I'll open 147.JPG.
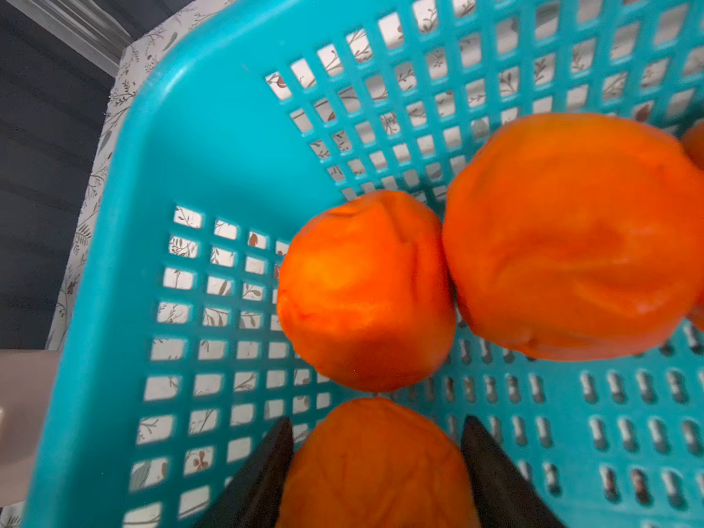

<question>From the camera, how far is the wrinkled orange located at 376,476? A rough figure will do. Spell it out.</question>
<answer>Seven centimetres.</answer>
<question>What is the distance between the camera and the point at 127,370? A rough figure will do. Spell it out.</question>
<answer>Nine centimetres.</answer>
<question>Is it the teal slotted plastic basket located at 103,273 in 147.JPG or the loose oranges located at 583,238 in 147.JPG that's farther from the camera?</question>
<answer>The teal slotted plastic basket.</answer>
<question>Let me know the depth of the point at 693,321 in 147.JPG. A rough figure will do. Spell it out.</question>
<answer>Eight centimetres.</answer>
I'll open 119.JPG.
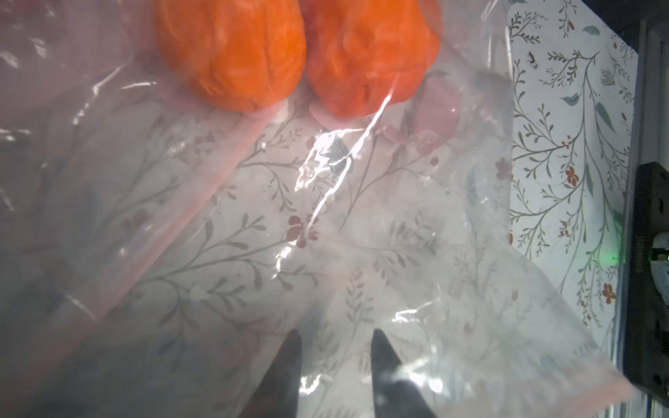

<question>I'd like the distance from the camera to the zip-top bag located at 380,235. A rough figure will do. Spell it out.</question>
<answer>Fourteen centimetres.</answer>
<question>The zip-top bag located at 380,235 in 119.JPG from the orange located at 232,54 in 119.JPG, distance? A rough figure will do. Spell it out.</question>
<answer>Eleven centimetres.</answer>
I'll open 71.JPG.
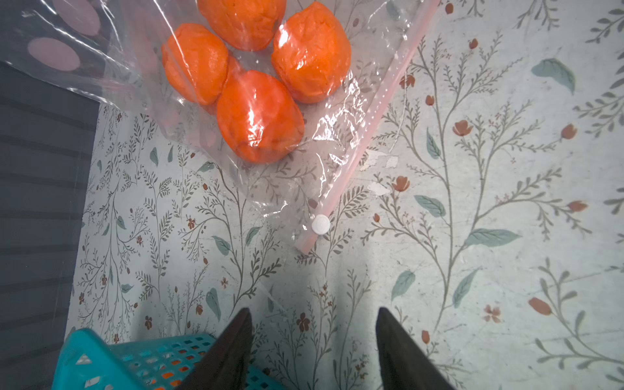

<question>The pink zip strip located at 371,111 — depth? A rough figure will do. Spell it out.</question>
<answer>Nineteen centimetres.</answer>
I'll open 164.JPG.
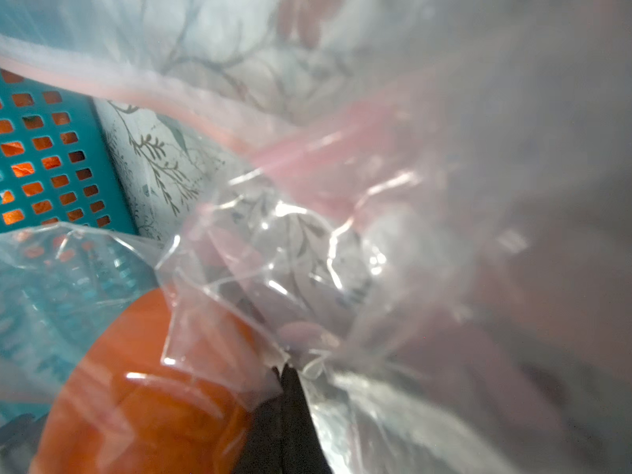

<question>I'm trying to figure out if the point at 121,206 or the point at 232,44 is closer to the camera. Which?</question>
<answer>The point at 232,44.</answer>
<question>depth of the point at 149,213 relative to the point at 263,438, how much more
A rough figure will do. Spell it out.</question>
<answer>Nine centimetres.</answer>
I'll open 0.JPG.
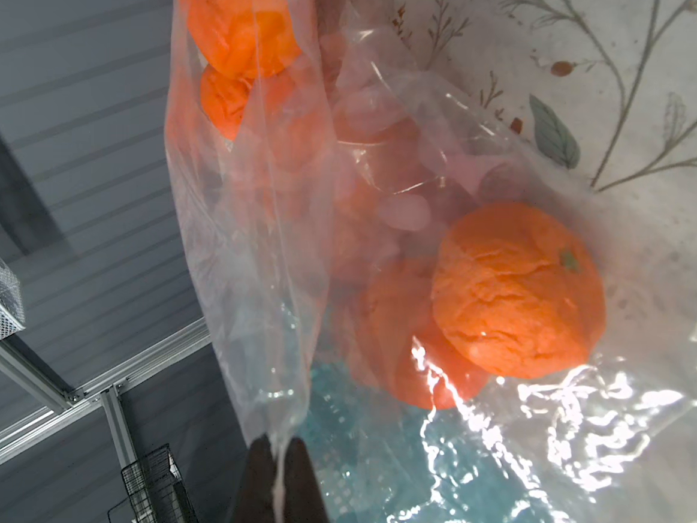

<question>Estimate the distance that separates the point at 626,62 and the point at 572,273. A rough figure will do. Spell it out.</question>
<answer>Seven centimetres.</answer>
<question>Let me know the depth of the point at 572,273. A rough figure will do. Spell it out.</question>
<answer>Seventeen centimetres.</answer>
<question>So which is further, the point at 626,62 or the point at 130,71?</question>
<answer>The point at 130,71.</answer>
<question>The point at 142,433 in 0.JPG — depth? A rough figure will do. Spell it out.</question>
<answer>Eighty-five centimetres.</answer>
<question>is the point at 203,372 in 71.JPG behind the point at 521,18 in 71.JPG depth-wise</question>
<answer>Nope.</answer>
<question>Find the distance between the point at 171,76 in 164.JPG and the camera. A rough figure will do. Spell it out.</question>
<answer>Eight centimetres.</answer>
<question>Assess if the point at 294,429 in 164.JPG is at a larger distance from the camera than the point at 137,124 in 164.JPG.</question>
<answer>Nope.</answer>
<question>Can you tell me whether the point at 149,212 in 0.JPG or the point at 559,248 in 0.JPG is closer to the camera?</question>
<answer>The point at 559,248 in 0.JPG.</answer>
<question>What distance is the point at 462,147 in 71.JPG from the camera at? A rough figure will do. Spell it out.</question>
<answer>Sixteen centimetres.</answer>
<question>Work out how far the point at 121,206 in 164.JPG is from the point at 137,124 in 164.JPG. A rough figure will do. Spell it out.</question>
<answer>Nine centimetres.</answer>
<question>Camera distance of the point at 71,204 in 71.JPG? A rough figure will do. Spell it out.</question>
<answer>Forty-two centimetres.</answer>
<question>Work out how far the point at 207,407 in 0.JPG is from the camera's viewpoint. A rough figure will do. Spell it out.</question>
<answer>Ninety centimetres.</answer>
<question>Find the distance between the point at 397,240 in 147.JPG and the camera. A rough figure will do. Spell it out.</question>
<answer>Nine centimetres.</answer>
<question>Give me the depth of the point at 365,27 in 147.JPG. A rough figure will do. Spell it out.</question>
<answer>Nine centimetres.</answer>
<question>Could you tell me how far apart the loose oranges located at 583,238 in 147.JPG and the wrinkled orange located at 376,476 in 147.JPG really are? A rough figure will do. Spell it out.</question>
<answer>Seven centimetres.</answer>
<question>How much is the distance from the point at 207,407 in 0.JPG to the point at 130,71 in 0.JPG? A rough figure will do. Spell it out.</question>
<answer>Sixty-eight centimetres.</answer>
